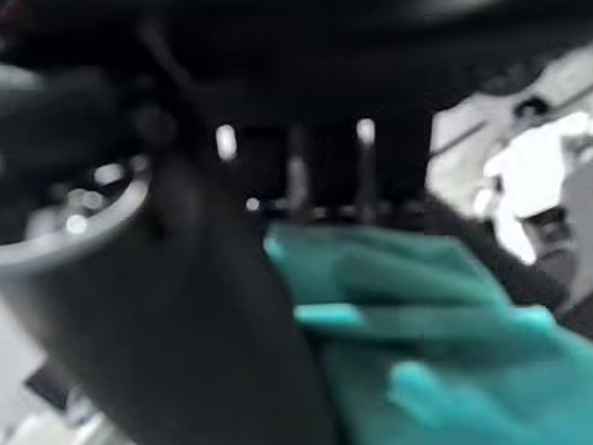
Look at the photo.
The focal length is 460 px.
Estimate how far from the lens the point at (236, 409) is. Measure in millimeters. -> ~64 millimeters
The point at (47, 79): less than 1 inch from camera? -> no
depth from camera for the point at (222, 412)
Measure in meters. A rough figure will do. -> ~0.06 meters
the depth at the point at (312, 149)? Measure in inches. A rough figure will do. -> ~5 inches
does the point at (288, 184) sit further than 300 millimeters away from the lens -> no
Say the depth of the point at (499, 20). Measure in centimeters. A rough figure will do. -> ~5 centimeters
